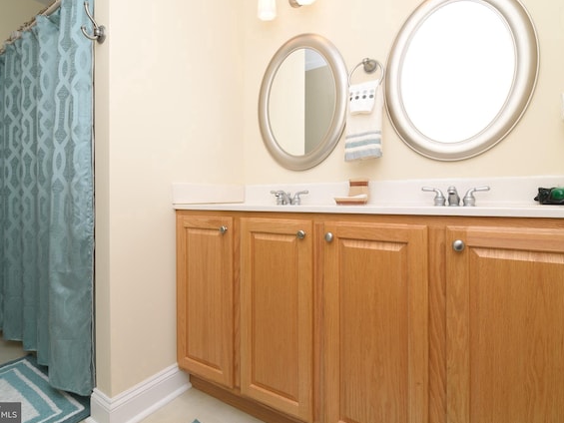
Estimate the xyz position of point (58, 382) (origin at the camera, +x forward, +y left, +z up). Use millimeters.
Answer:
(1330, 1005, -769)

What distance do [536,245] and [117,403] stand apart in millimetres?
1574

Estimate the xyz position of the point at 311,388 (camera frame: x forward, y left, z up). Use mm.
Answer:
(1106, -107, -642)

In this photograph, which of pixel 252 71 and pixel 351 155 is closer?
pixel 351 155

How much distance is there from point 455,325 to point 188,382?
130cm

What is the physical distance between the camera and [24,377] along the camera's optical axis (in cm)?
156

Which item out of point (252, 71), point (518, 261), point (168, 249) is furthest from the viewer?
point (252, 71)

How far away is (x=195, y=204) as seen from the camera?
1.60 meters

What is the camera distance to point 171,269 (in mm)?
1485

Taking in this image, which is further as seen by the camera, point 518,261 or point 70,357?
point 70,357

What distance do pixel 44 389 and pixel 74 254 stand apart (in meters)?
0.76

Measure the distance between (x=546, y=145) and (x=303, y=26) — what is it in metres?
1.30

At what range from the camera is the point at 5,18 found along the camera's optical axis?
2143mm

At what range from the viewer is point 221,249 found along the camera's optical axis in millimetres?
1338

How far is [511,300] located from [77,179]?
5.24ft

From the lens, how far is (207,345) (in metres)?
1.38

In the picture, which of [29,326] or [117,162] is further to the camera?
[29,326]

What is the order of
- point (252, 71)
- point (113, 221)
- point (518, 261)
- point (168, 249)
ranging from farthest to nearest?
point (252, 71) → point (168, 249) → point (113, 221) → point (518, 261)

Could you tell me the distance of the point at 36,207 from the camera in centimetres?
163

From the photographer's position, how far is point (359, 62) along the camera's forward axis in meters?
1.55

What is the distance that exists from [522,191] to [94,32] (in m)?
1.87

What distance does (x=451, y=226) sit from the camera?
2.95ft

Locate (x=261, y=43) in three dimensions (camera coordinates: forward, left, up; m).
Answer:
(1.89, 0.13, 1.04)
